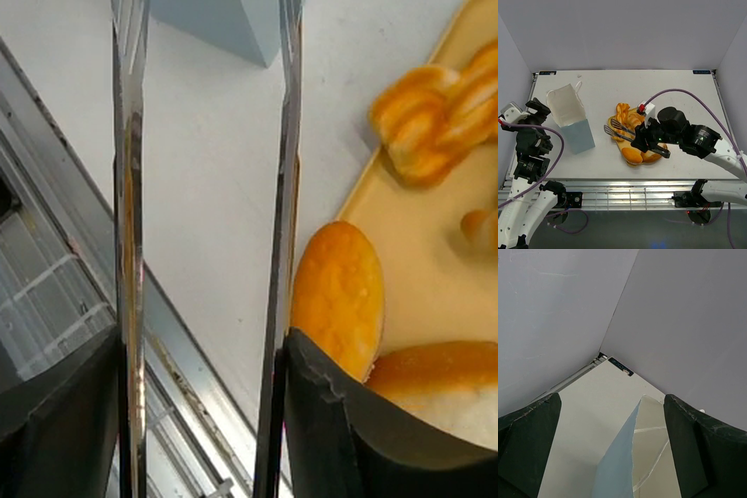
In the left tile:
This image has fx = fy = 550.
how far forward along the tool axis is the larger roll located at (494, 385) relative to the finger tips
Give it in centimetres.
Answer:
~6.3 centimetres
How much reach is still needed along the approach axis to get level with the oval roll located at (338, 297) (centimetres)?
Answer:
~12.4 centimetres
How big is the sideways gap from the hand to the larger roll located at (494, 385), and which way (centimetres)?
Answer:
right by 15.3 centimetres
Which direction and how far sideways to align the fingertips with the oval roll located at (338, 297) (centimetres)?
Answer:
right by 7.4 centimetres
